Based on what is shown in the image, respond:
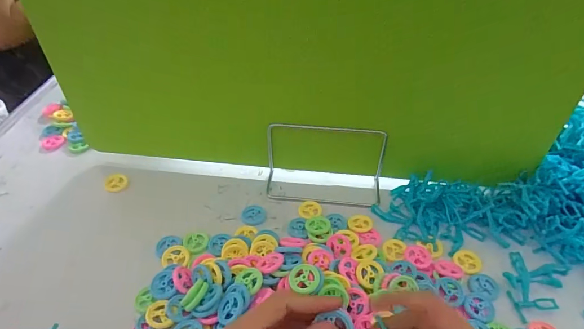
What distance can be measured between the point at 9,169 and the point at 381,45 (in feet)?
1.827

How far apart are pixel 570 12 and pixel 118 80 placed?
51.6cm

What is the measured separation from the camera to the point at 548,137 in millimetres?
425

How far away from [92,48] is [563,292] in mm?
596

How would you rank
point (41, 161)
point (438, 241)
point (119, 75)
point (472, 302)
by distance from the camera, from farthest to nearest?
point (41, 161) → point (119, 75) → point (438, 241) → point (472, 302)

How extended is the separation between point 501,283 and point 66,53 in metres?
0.556

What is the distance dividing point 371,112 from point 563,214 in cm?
26.4

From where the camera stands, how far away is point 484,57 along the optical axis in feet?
1.479

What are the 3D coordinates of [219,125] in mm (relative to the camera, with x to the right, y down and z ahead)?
(-109, -58, 555)

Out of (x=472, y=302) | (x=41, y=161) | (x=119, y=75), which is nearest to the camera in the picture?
(x=472, y=302)

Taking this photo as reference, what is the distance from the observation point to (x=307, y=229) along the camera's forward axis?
43.9 cm

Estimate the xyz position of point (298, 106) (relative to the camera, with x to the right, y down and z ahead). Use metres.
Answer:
(0.010, -0.088, 0.566)

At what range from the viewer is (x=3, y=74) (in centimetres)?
91.2

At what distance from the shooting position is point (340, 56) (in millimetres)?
547

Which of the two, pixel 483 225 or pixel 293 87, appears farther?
pixel 293 87

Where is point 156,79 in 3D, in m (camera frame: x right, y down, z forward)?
(-0.182, -0.114, 0.504)

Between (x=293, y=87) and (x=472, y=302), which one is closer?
(x=472, y=302)

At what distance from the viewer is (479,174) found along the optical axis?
470 mm

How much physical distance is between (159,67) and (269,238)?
0.897 ft

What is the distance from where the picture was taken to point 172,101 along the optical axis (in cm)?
52.1

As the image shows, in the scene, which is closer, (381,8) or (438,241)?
(438,241)

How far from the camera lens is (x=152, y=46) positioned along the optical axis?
1.595 feet

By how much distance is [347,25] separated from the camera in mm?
533
